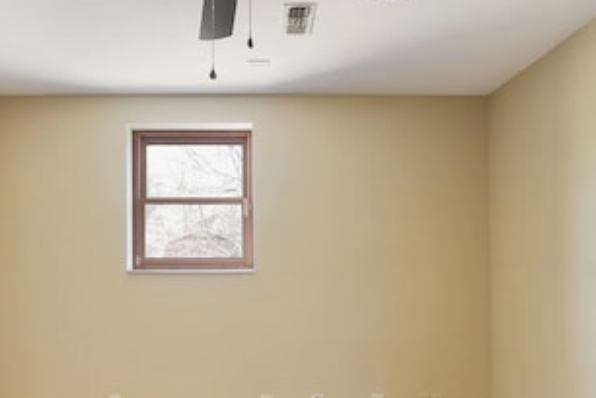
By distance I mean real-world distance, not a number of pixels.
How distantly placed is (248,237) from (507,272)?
1600mm

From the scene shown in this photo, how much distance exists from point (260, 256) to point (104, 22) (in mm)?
1594

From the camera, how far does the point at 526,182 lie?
3204 mm

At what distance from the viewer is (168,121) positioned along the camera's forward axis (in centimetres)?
351

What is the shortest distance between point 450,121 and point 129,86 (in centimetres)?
202

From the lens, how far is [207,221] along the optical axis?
355cm

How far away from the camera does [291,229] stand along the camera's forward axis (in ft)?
11.4

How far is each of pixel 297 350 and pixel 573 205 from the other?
67.8 inches

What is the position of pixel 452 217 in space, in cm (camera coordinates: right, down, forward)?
(98, 14, 360)

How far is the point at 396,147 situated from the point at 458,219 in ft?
2.00

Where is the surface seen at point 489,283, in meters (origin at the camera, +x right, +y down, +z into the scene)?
(1.22, 0.56, 3.54)

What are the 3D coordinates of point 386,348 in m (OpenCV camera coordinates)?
(0.56, 0.96, 3.42)

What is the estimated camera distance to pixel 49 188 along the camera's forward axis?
3382 mm

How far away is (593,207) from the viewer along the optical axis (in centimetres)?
261

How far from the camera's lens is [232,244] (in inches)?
139

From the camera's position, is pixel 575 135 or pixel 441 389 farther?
pixel 441 389

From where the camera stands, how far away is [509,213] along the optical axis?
133 inches

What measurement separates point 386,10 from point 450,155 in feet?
4.55

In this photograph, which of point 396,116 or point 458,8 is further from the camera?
point 396,116

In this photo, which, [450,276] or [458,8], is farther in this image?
[450,276]

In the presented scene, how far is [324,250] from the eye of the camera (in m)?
3.49
